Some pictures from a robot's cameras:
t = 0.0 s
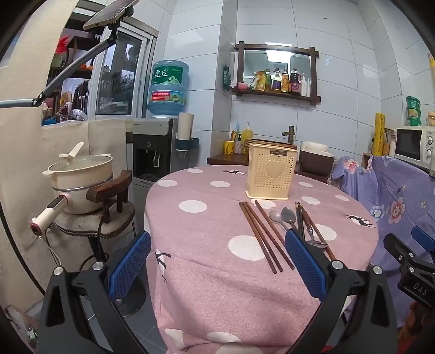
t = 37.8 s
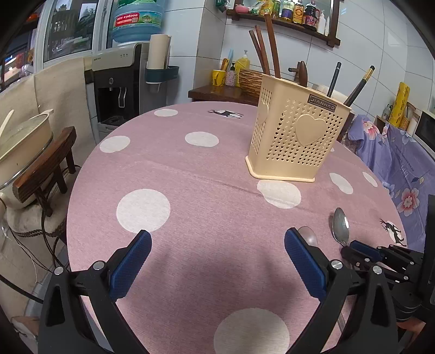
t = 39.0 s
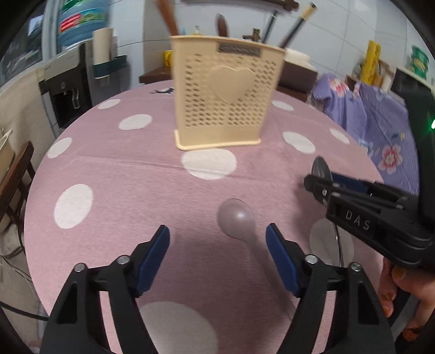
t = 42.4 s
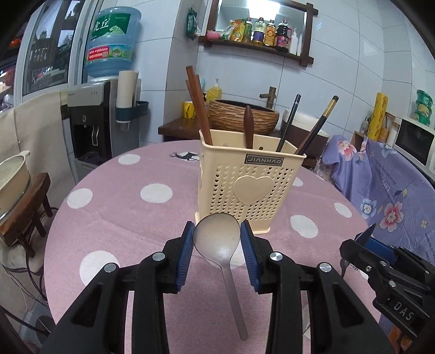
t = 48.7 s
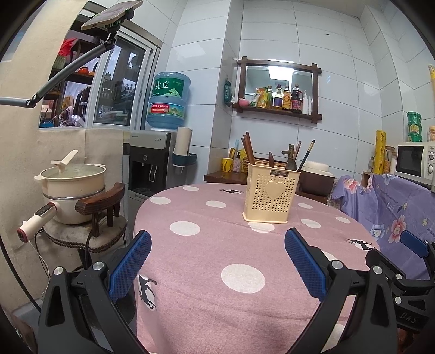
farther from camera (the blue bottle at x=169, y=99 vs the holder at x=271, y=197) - The blue bottle.
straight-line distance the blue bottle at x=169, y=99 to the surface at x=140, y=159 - 41.2 cm.
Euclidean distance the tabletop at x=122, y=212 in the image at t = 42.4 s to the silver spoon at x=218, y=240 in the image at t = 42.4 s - 23.1 cm.
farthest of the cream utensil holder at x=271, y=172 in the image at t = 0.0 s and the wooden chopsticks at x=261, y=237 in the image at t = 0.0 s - The cream utensil holder.
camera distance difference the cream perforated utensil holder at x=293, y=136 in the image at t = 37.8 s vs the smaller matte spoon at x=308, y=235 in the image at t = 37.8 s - 4.3 cm.
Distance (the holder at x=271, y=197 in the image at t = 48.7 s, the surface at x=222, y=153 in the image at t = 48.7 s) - 94.6 cm.
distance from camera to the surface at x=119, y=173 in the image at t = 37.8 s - 22.8 cm.
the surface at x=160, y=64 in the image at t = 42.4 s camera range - 64.4 cm.
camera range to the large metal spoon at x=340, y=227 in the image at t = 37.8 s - 18.1 cm.
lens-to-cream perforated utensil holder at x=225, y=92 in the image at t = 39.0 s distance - 17.9 cm.
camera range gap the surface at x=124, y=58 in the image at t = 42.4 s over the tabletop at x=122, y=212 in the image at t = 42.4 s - 25.7 cm.
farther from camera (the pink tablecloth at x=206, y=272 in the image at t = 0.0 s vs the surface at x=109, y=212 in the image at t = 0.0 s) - The surface at x=109, y=212 in the image at t = 0.0 s.
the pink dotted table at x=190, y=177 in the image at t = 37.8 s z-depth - 24.2 cm.
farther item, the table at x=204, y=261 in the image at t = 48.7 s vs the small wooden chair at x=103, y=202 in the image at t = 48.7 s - The small wooden chair.
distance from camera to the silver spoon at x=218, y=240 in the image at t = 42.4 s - 12.1 cm.
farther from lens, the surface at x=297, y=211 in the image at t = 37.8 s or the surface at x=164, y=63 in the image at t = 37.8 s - The surface at x=164, y=63 in the image at t = 37.8 s.
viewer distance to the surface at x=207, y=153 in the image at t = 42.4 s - 18.0 cm.
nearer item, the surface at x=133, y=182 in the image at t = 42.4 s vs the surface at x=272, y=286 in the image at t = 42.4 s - The surface at x=272, y=286 in the image at t = 42.4 s.
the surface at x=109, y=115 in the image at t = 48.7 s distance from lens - 86.6 cm.
